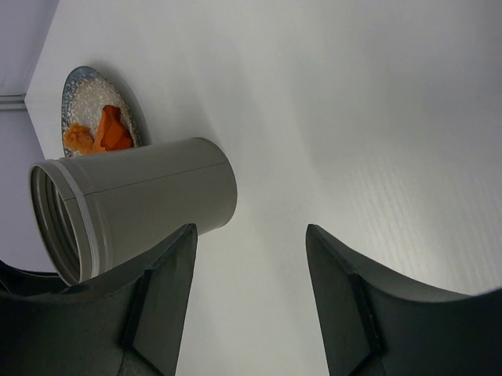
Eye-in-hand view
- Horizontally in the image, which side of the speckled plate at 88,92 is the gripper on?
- right
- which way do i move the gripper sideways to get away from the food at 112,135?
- right
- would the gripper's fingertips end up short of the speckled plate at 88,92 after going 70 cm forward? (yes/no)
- no
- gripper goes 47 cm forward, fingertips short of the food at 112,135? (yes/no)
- no
